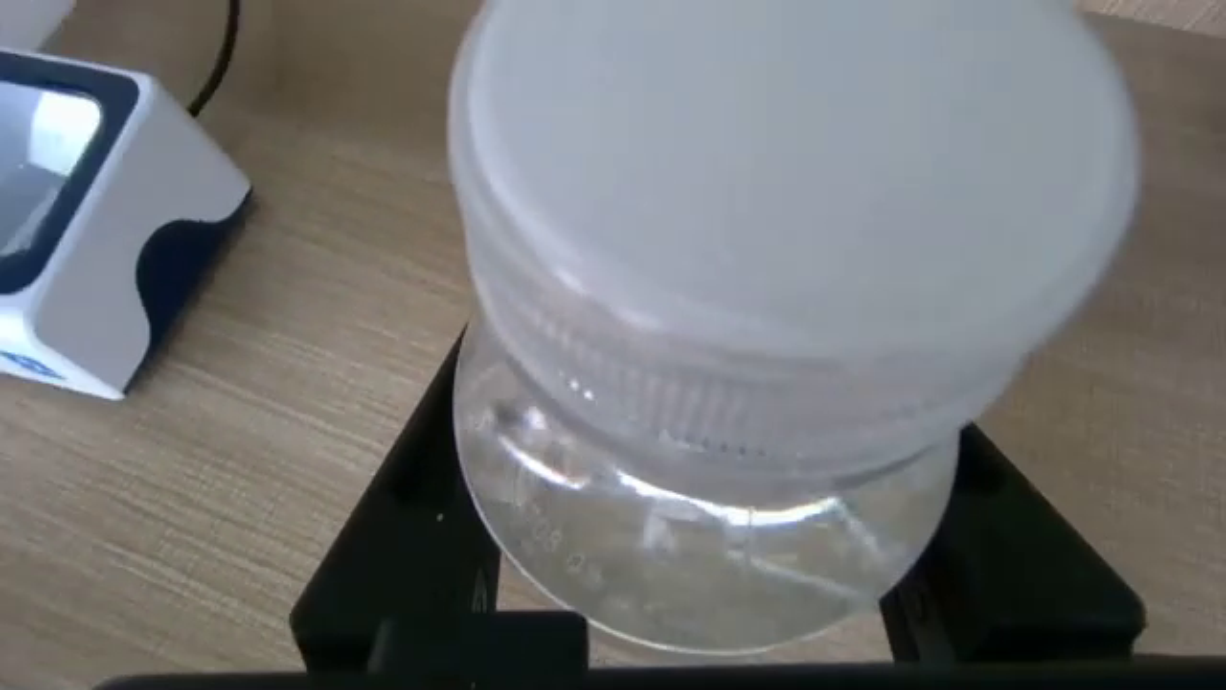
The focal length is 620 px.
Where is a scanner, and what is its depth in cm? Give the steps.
Position in the image: (77, 211)
Edges: (126, 71), (126, 391)
Size in pixels = 391 − 71 = 320 px
Real size ≈ 12.4 cm
Depth = focal length × real size / size in pixels = 620 × 12.4 / 320 = 24.0 cm
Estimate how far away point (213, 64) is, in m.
0.32
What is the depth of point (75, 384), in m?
0.24
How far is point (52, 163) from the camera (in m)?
0.24
